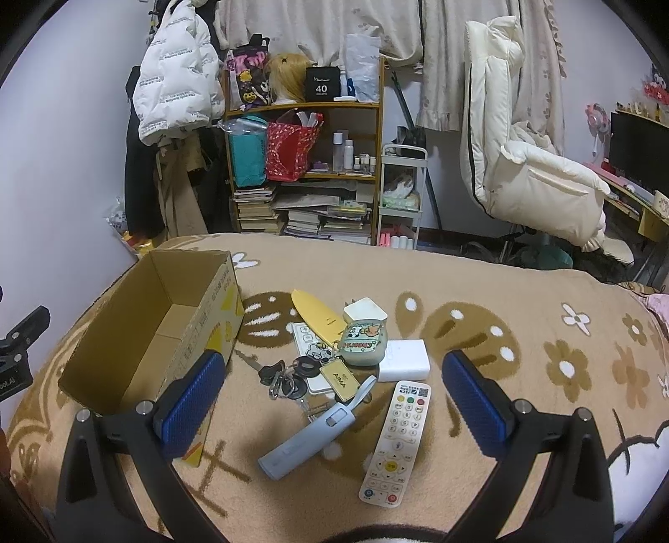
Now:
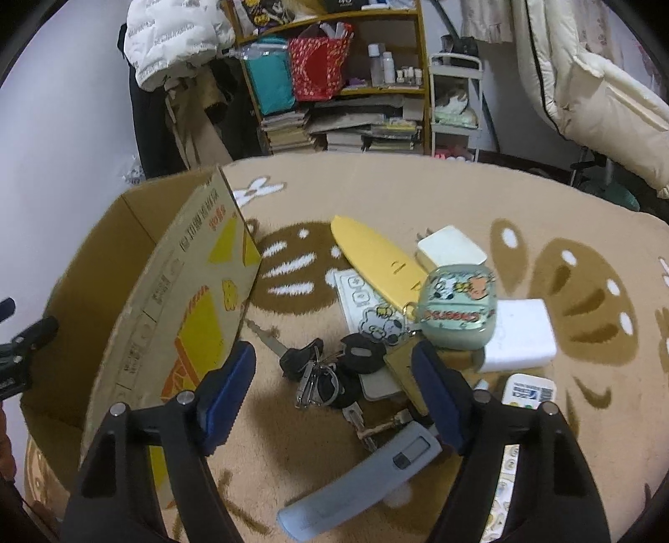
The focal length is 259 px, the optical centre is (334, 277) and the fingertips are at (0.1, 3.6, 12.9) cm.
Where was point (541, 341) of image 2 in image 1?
[420, 362]
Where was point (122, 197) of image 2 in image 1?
[149, 255]
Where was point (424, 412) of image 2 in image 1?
[345, 399]
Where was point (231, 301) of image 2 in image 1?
[228, 336]
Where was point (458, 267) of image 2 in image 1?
[366, 320]
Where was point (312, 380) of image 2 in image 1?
[278, 383]
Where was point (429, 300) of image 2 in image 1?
[345, 338]
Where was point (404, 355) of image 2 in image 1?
[332, 367]
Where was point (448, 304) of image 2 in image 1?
[355, 339]
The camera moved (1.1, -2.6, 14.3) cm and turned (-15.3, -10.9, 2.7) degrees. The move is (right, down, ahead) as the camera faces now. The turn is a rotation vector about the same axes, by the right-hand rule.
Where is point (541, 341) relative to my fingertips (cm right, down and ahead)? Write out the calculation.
Match in image 1: (420, 362)
Lens distortion: too large to triangulate
Depth ~ 13.7 cm
Right of the camera ~ 14.9 cm
Down from the camera ~ 4.6 cm
Offset = (right, down, depth) - fingertips = (14.9, 4.6, 13.7) - (0.1, 3.6, 12.9) = (14.8, 1.0, 0.8) cm
If I closed now, would that point be between the fingertips? no
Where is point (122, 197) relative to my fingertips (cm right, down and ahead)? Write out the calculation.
Match in image 1: (149, 255)
Lens distortion: too large to triangulate
Depth ~ 19.8 cm
Right of the camera ~ -22.7 cm
Down from the camera ~ -8.6 cm
Offset = (right, down, depth) - fingertips = (-22.7, -8.6, 19.8) - (0.1, 3.6, 12.9) = (-22.8, -12.2, 6.9) cm
If I closed now, would that point be between the fingertips? no
